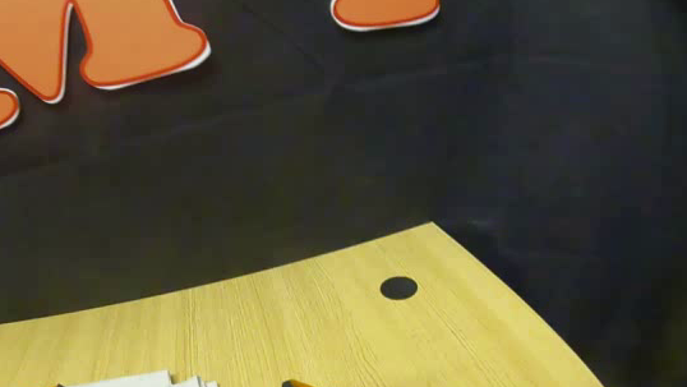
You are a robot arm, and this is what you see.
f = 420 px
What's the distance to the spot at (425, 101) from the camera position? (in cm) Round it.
Looks like 57 centimetres.

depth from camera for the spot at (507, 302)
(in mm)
Somewhere near 498 millimetres.

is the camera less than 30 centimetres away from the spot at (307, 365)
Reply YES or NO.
NO

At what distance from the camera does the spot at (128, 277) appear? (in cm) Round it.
The spot at (128, 277) sits about 55 centimetres away.

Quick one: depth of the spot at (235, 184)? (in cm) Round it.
I'd estimate 53 centimetres.

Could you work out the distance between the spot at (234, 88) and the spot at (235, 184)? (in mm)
approx 148 millimetres

